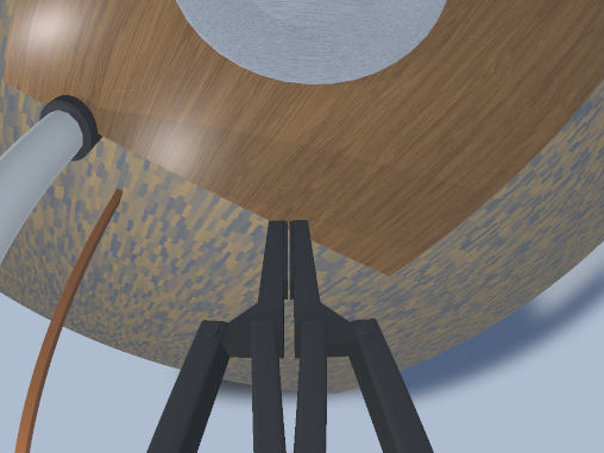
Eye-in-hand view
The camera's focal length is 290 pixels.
I want to know how far the plate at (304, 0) is from the camera. (in cm) Digits only.
Answer:
22.8
Does the point at (465, 4) lie closer than 40 centimeters to the tips of the claw?
Answer:
yes
Side offset from my fingertips to the plate in cm? Digits only. Count right as positive.
Answer:
1.7
